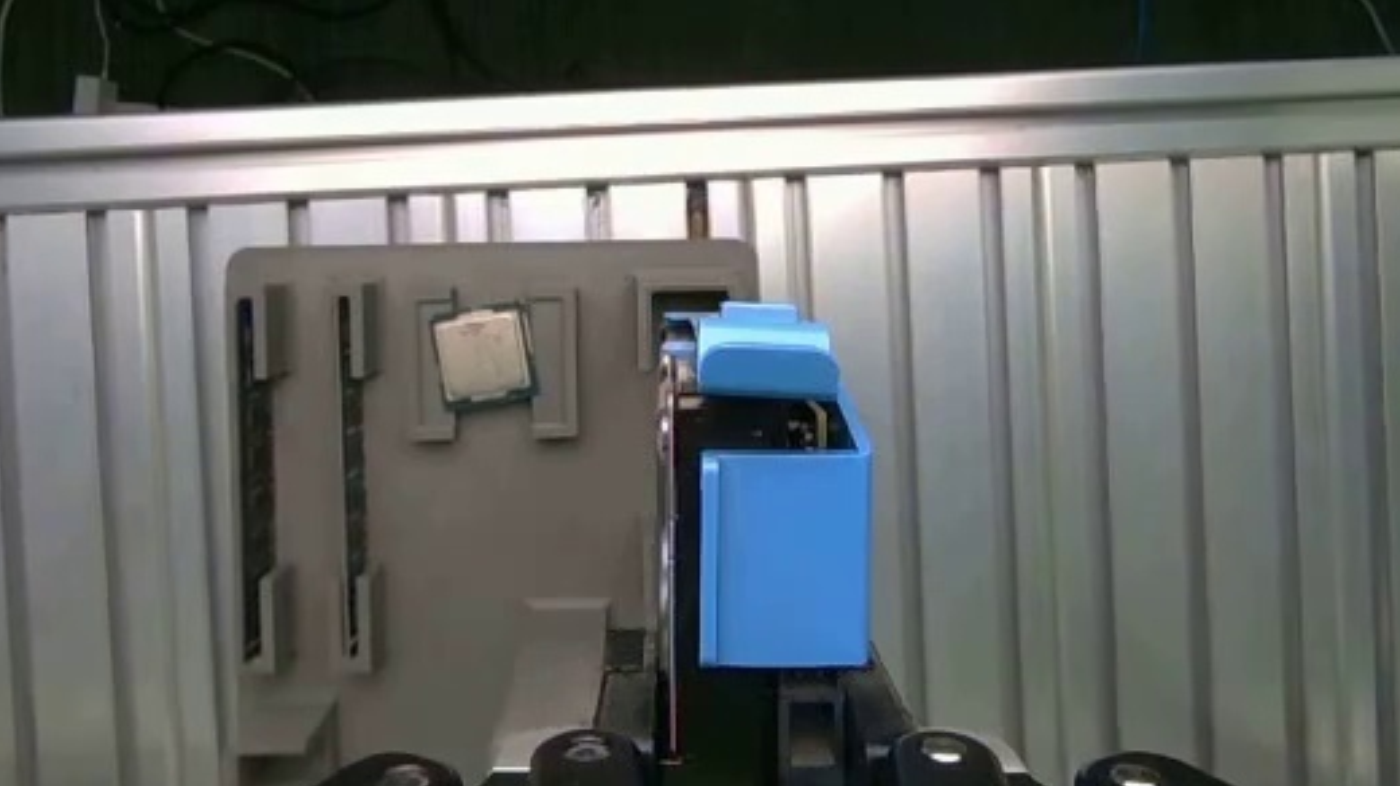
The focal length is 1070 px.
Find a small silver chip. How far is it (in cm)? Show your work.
Position in the image: (480, 345)
Edges: (478, 311), (491, 402)
Size in the image = √((491 − 478)² + (402 − 311)²) = 92 px
Real size ≈ 3.5 cm
Distance from the camera = focal length × real size ÷ size in the image = 1070 × 3.5 ÷ 92 = 40.7 cm
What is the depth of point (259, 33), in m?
1.25
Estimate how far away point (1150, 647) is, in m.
0.44
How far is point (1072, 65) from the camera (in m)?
1.29
